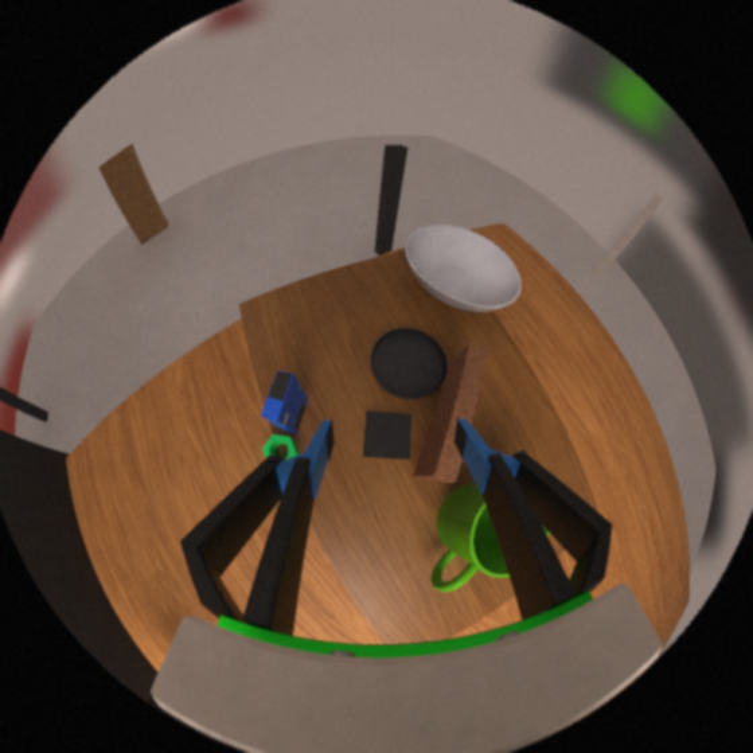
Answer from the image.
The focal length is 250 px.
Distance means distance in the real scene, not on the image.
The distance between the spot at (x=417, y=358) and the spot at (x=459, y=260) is 204 millimetres.
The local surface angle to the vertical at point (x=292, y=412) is 0 degrees.
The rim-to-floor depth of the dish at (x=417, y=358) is 10 millimetres.
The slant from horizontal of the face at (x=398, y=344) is 0 degrees.
